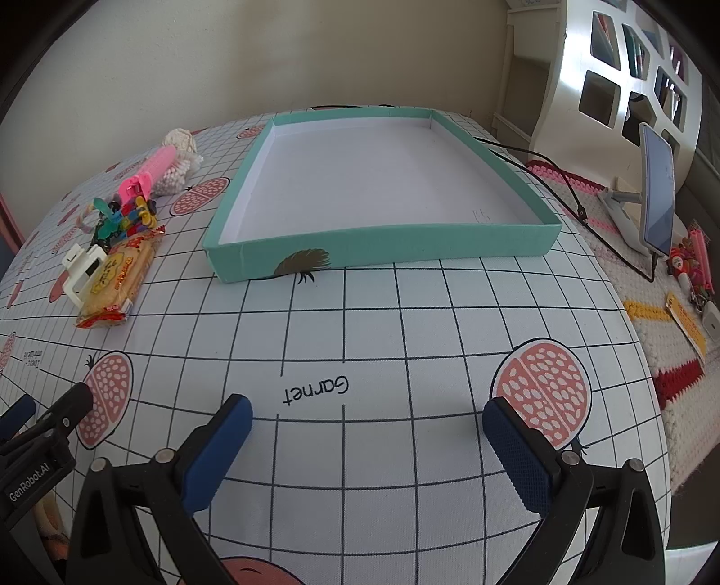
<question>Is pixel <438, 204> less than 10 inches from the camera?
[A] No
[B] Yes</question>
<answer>[B] Yes</answer>
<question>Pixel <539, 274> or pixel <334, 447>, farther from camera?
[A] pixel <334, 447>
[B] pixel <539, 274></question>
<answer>[B] pixel <539, 274></answer>
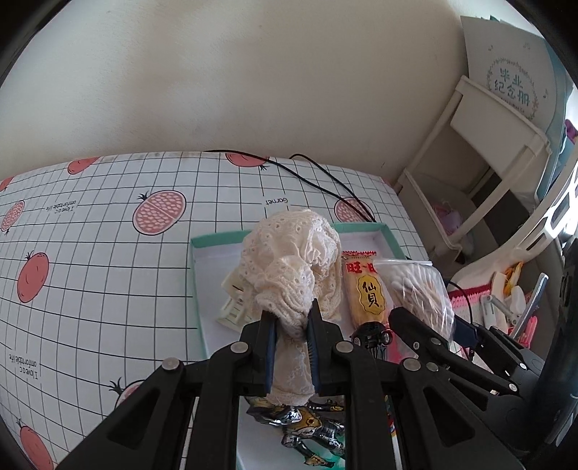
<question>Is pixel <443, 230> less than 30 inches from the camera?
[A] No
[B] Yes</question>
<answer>[B] Yes</answer>
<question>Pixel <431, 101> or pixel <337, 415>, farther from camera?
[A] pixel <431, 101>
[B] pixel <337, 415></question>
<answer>[A] pixel <431, 101></answer>
